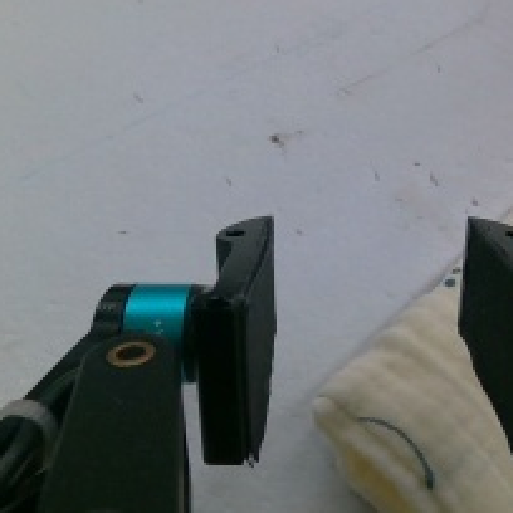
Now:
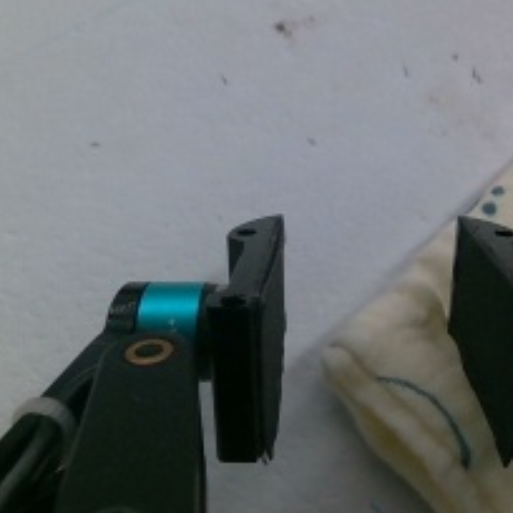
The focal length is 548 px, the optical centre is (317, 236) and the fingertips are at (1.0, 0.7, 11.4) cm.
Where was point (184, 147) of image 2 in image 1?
[195, 235]
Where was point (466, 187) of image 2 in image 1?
[426, 271]
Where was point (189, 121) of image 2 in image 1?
[199, 215]
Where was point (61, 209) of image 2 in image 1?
[95, 285]
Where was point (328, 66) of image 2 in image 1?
[313, 171]
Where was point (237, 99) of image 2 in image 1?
[239, 197]
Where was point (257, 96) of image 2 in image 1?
[255, 195]
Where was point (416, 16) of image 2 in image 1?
[385, 130]
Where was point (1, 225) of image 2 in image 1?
[45, 296]
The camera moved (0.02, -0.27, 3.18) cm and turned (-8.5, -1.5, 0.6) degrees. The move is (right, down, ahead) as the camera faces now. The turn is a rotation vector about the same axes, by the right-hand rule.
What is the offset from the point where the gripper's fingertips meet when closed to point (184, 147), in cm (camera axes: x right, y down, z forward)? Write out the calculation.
In image 1: (195, 235)
Lens distortion: small
Without the rotation = (195, 235) rotated by (8.5, 1.5, -0.6) degrees = (208, 155)
Shift in x = 208 − 184 = 24 px
Pixels from centre = 208 − 317 = -109 px
Depth = (focal length × move right − pixels from centre × move ahead) / shift = (548 × 0.02 − (-109) × 3.18) / 24 = (10.96 − (-346.62)) / 24 = 357.58 / 24 = 14.9 cm
Right of the camera = (x − centre x) × depth / focal length = (184 − 317) × 14.9 / 548 = -3.6 cm
Down from the camera = (y − centre y) × depth / focal length = (147 − 236) × 14.9 / 548 = -2.4 cm
Offset = (right, down, depth) − fingertips = (-3.6, -2.4, 14.9) − (1.0, 0.7, 11.4) = (-4.6, -3.1, 3.5) cm
Would closing now pinch that exact spot? no
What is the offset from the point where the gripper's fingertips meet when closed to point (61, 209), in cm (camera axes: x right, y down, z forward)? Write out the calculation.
In image 1: (95, 285)
Lens distortion: small
Without the rotation = (95, 285) rotated by (8.5, 1.5, -0.6) degrees = (112, 206)
Shift in x = 112 − 61 = 51 px
Pixels from centre = 112 − 317 = -205 px
Depth = (focal length × move right − pixels from centre × move ahead) / shift = (548 × 0.02 − (-205) × 3.18) / 51 = (10.96 − (-651.9)) / 51 = 662.86 / 51 = 13.0 cm
Right of the camera = (x − centre x) × depth / focal length = (61 − 317) × 13.0 / 548 = -6.1 cm
Down from the camera = (y − centre y) × depth / focal length = (209 − 236) × 13.0 / 548 = -0.6 cm
Offset = (right, down, depth) − fingertips = (-6.1, -0.6, 13.0) − (1.0, 0.7, 11.4) = (-7.1, -1.3, 1.6) cm
Would closing now pinch that exact spot? no
